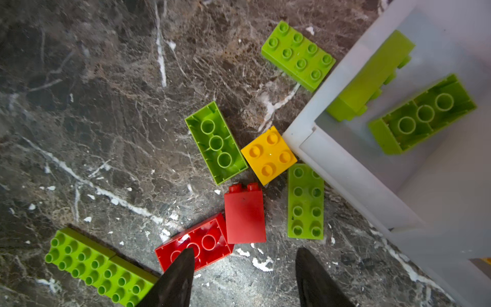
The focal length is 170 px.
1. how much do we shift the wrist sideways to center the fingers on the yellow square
It comes to 2 cm right.
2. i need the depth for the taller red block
Somewhere near 14 cm.
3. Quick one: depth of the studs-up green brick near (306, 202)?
The studs-up green brick near (306, 202) sits about 16 cm away.
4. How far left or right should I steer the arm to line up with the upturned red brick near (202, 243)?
Something like 3 cm left.
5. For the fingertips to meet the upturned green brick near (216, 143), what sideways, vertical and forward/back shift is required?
Should be 2 cm left, 3 cm up and 8 cm forward.
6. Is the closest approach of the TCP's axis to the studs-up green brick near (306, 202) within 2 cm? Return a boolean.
False
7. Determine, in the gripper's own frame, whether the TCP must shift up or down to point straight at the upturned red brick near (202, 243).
For pointing at the upturned red brick near (202, 243), the required vertical shift in the gripper's frame is down.
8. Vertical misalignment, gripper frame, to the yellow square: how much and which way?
3 cm up.
